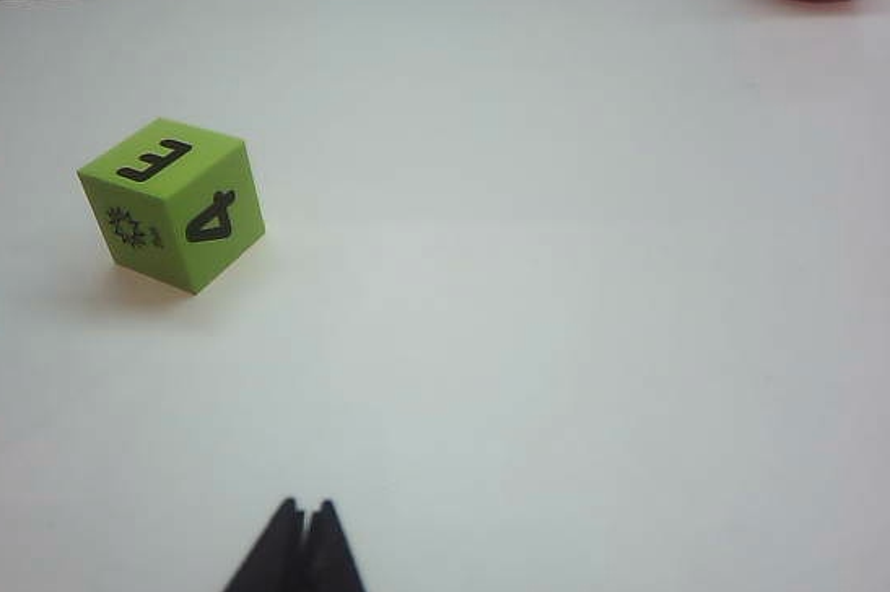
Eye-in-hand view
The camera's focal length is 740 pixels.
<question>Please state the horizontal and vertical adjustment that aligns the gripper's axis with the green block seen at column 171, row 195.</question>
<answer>Left: 76 mm; down: 54 mm</answer>
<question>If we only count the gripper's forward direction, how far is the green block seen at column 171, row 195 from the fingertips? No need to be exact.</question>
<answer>Approx. 193 mm</answer>
